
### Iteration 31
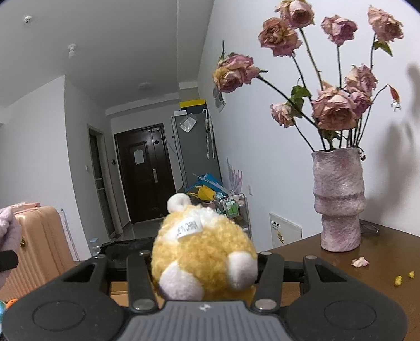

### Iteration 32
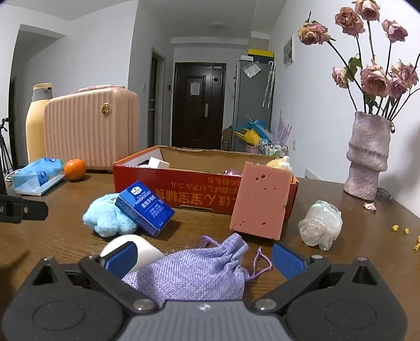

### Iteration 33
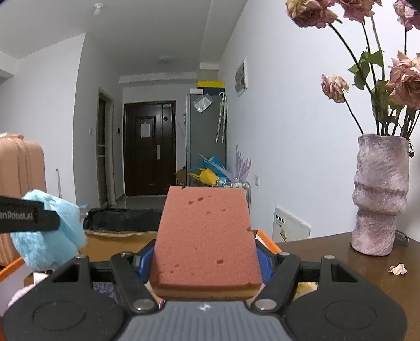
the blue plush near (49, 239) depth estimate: 0.4 ft
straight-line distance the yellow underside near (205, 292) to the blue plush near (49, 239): 0.5 ft
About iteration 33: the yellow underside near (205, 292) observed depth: 0.3 ft
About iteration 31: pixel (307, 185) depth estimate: 3.0 ft
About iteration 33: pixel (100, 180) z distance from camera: 10.8 ft
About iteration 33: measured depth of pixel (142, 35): 8.1 ft
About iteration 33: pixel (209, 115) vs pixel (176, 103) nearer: Pixel (209, 115)
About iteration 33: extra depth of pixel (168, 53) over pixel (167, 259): 10.2 ft
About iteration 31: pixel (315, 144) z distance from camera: 2.6 ft
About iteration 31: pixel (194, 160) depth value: 9.8 ft
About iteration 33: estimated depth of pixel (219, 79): 11.0 ft
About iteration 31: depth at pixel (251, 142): 5.2 ft
